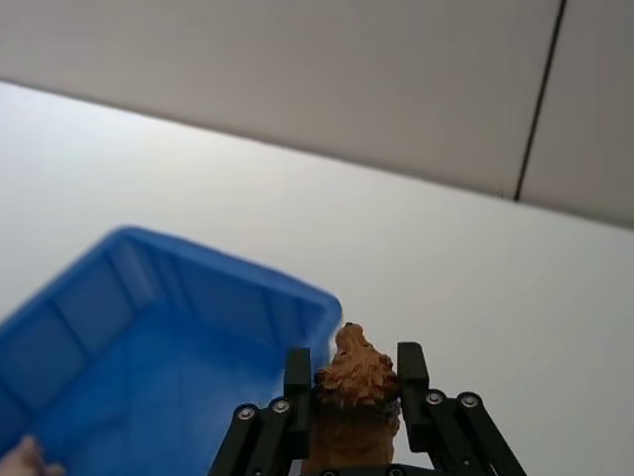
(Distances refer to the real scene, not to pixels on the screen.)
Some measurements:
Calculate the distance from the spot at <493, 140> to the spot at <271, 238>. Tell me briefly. It comes to 8.5 inches.
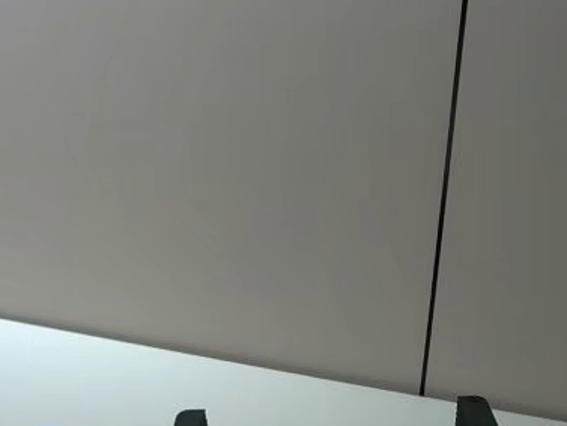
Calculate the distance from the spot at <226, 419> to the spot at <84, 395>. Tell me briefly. It comes to 5.6 inches.
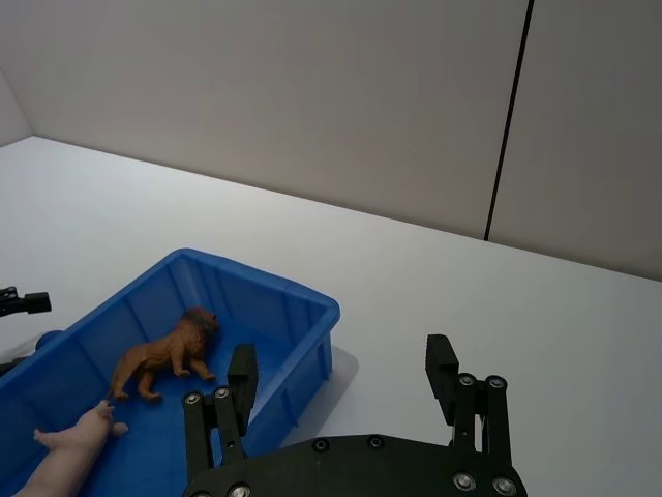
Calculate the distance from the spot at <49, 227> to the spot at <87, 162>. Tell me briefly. It comes to 8.5 inches.
